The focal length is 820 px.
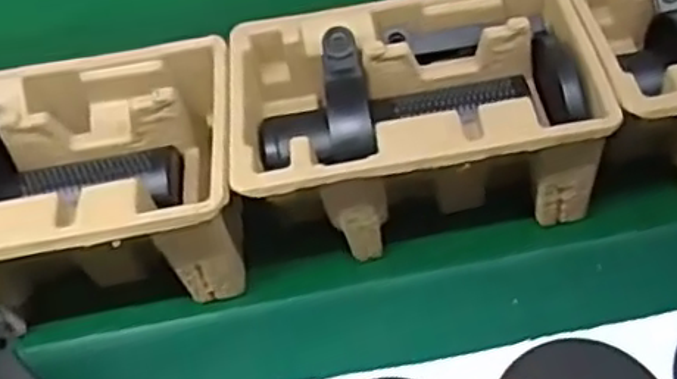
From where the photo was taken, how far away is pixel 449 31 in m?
0.54

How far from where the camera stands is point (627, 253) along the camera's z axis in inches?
19.86

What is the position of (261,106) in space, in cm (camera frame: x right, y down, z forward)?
(-5.1, -5.7, 55.7)

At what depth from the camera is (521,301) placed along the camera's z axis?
51.3 centimetres

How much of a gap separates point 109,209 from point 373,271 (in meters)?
0.17

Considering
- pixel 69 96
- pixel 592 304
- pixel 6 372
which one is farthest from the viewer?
pixel 69 96

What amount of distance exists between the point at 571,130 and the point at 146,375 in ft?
0.99

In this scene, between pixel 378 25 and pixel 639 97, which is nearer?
pixel 639 97

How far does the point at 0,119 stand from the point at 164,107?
99 millimetres

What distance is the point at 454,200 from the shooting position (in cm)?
54.7

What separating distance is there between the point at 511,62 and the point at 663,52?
112 millimetres

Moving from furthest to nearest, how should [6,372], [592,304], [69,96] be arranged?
1. [69,96]
2. [592,304]
3. [6,372]

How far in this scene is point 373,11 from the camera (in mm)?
537

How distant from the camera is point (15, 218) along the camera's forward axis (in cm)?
47.0

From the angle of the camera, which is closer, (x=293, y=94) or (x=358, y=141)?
(x=358, y=141)

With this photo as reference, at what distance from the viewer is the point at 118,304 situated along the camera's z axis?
0.57 m

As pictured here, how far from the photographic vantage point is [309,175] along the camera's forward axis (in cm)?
46.2

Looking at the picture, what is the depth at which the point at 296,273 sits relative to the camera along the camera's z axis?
0.55 m

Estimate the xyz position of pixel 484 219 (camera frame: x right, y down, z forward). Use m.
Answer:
(0.100, 0.020, 0.553)

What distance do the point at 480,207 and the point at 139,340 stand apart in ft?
0.76

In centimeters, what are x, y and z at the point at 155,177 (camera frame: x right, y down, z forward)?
(-10.8, -0.9, 51.0)

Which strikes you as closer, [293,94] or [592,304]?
[592,304]

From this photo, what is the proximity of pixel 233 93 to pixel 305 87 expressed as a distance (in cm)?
6.5
